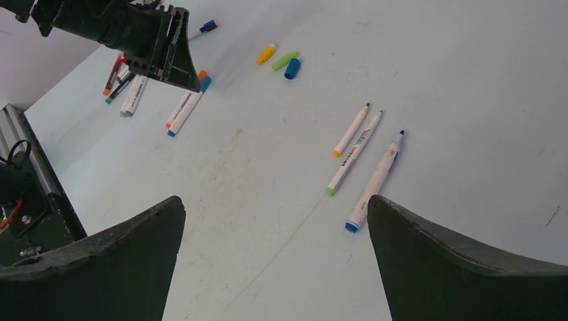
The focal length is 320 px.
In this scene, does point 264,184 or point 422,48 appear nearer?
point 264,184

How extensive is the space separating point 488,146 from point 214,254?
339 mm

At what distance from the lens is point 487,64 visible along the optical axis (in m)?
0.401

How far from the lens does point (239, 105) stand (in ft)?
1.631

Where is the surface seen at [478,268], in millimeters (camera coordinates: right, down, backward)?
(41, 23, -67)

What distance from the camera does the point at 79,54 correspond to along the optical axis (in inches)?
30.56

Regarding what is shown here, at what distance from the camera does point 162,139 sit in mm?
514

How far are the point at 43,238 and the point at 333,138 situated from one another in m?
0.475

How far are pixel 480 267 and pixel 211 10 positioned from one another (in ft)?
2.298

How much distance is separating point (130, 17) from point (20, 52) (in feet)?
1.743

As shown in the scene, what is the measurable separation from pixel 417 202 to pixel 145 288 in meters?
0.307

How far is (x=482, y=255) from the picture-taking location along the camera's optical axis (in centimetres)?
7.7

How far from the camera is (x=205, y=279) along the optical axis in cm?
37.4

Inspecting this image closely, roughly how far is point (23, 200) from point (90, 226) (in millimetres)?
172

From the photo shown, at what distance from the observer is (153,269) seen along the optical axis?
111 millimetres

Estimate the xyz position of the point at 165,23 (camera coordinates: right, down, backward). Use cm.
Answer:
(-15.1, -17.5, -39.9)

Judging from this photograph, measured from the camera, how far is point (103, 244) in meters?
0.088

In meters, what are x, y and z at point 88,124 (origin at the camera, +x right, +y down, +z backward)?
(-0.376, -0.069, -0.597)

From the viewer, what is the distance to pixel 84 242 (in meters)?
0.091

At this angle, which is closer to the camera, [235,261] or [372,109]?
[235,261]

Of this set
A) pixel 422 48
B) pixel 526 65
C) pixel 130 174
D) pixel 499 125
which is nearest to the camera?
pixel 499 125

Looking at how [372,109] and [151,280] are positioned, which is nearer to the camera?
[151,280]

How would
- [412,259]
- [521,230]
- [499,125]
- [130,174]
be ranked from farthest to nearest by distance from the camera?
[130,174]
[499,125]
[521,230]
[412,259]
